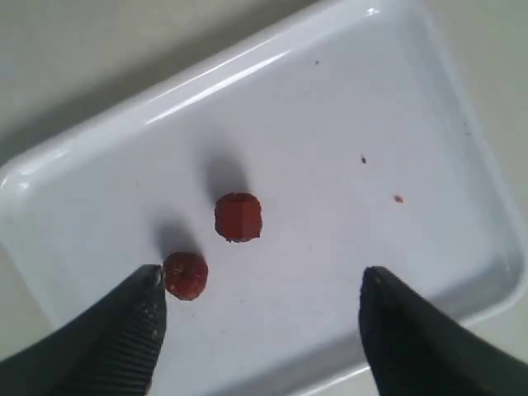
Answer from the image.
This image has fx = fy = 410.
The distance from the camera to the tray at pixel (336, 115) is 223 mm.
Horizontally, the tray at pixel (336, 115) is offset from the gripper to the right.
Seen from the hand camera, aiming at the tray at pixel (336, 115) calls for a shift up.
